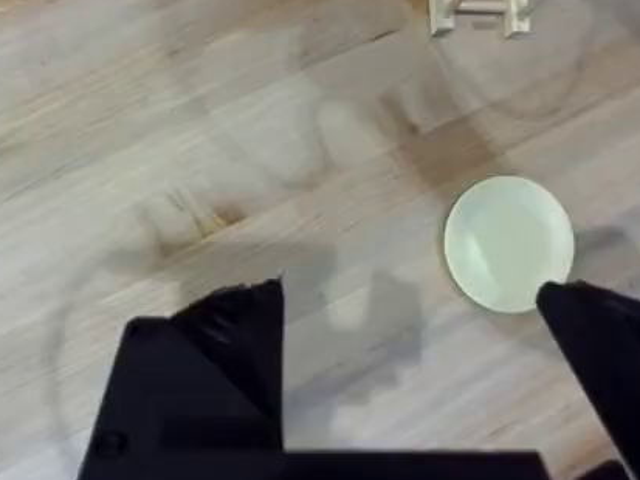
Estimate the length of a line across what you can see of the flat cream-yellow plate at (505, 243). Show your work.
Real size ≈ 11.7 cm
Edge pixels: (459, 288), (555, 196)
Size in the image = √((555 - 459)² + (288 - 196)²) = 133 px
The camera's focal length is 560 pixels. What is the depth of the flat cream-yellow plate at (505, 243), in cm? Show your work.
Depth = focal length · real size / size in the image = 560 · 11.7 / 133 = 49.3 cm
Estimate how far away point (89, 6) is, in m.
0.450
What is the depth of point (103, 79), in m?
0.447
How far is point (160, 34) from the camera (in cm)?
45.6
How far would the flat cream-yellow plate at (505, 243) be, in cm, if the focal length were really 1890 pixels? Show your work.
Depth = focal length · real size / size in the image = 1890 · 11.7 / 133 = 166.3 cm
